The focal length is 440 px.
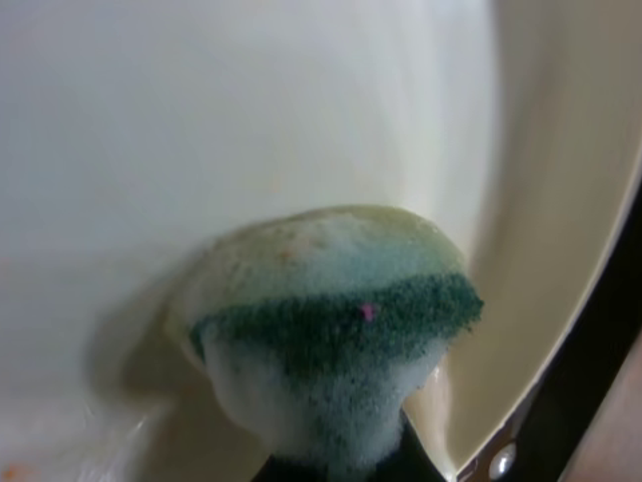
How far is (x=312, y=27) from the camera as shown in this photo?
0.225ft

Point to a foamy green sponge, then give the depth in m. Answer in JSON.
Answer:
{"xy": [332, 322], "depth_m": 0.066}

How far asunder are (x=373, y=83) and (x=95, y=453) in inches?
3.34

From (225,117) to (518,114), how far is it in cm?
6.2

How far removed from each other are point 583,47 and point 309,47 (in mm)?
61

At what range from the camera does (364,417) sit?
69 millimetres

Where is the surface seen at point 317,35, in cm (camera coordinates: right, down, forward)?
(0.0, -3.3, 7.0)

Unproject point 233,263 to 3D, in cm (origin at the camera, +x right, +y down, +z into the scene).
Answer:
(-1.5, 0.4, 7.5)

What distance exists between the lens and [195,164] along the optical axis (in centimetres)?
7.0

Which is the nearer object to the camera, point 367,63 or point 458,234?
point 367,63

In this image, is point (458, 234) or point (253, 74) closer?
point (253, 74)

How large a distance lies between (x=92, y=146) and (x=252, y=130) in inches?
0.91

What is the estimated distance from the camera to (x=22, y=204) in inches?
2.51

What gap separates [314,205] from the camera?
0.267 ft

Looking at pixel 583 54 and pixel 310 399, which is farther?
pixel 583 54

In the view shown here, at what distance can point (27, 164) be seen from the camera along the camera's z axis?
6.2cm

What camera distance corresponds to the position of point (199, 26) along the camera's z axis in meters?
0.063

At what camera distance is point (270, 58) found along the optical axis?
0.224 feet
